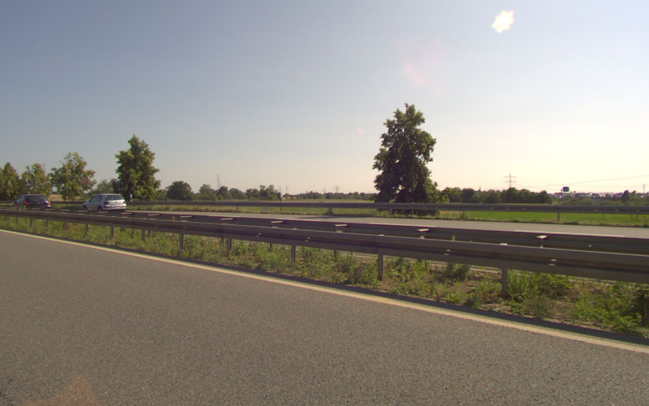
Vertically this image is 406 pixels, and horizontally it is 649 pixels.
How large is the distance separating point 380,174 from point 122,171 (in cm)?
2823

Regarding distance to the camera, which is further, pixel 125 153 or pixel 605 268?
pixel 125 153

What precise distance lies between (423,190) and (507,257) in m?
20.7

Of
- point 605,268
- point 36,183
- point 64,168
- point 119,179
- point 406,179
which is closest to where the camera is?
point 605,268

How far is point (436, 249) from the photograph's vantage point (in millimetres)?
6393

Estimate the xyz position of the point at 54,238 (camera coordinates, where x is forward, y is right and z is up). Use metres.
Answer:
(13.89, -9.04, -1.15)

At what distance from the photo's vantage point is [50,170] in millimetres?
51579

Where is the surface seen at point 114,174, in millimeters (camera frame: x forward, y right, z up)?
(43326, -21875, 2930)

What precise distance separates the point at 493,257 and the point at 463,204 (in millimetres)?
15856

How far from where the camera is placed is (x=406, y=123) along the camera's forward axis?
26.3m

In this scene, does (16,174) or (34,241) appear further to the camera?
(16,174)

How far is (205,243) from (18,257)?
14.4 feet

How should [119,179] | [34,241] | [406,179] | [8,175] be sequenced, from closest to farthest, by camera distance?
[34,241] < [406,179] < [119,179] < [8,175]

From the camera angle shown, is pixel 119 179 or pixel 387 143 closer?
pixel 387 143

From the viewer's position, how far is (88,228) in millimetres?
15226

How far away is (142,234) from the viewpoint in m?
12.3

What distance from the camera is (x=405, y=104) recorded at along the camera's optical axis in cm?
2735

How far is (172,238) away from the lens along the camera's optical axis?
12.4m

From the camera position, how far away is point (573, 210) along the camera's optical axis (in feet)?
60.2

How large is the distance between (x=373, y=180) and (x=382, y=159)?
1687mm

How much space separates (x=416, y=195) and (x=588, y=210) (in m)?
10.1

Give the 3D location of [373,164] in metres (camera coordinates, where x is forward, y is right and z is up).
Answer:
(27.37, 3.10, 2.42)

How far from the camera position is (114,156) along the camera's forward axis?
144 feet
